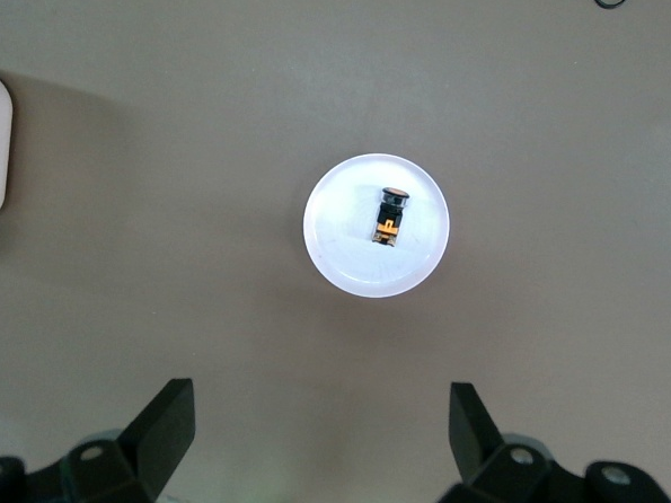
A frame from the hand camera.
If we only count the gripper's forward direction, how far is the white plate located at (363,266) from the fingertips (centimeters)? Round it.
41 cm more.
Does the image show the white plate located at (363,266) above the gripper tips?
Yes.
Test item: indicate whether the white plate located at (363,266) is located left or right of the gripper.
Right, as far as I can tell.
